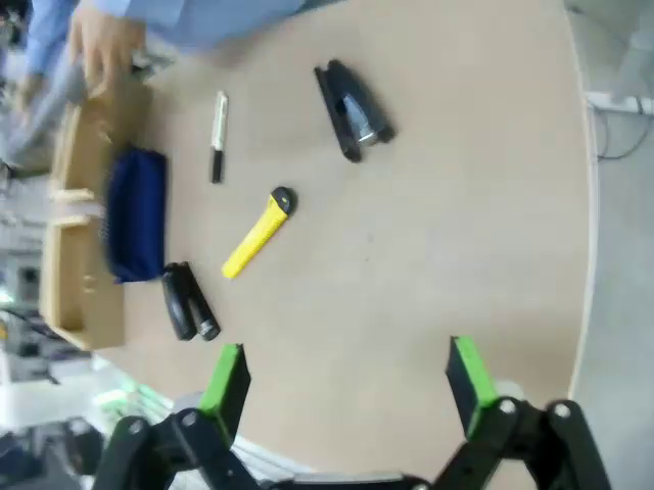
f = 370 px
[INFO] estimated 3D distance, the stapler located at (353,110) to the knife located at (257,235): 18.6 cm.
[INFO] range to the stapler located at (353,110): 36.7 cm.
[INFO] the point at (174,249) z-depth: 53.4 cm.
[INFO] the point at (227,50) or the knife located at (257,235) in front: The knife located at (257,235).
